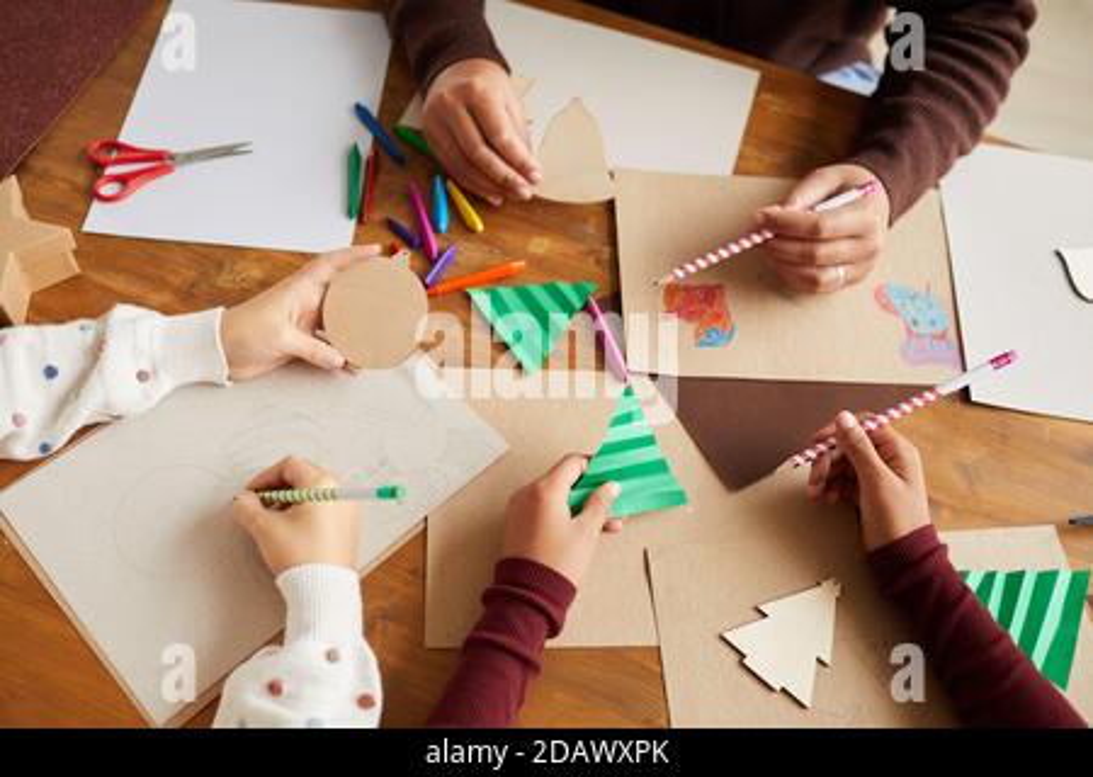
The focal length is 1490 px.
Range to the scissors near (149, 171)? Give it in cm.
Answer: 114.5
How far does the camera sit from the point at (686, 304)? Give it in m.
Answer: 1.142
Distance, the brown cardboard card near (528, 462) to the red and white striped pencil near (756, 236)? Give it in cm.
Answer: 25.5
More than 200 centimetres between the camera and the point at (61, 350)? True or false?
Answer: false
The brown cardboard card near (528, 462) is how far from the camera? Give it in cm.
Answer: 106.5
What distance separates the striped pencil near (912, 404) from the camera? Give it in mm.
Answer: 1092
